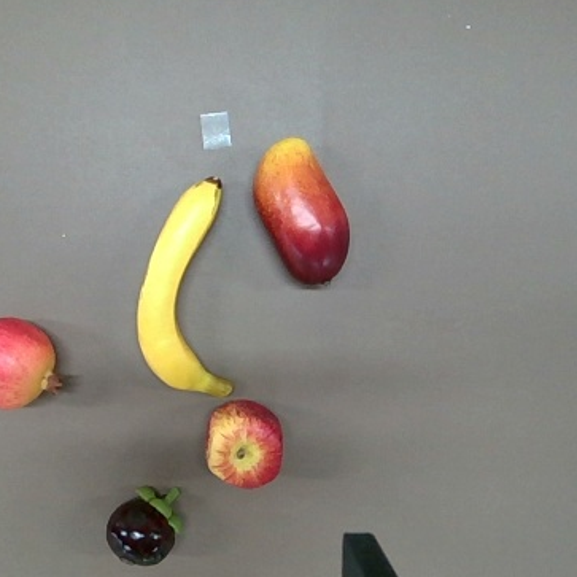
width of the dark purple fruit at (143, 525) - 0.06 m
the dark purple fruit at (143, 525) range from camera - 0.53 m
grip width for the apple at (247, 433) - 0.06 m
